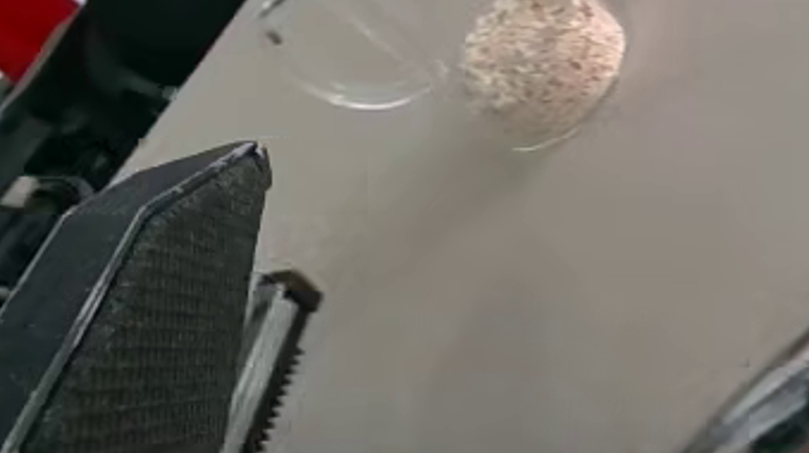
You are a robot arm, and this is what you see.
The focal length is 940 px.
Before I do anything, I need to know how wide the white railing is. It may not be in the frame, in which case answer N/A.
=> N/A
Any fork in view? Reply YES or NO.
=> NO
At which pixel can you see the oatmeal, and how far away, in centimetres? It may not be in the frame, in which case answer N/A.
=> 540,46, 29.8 cm
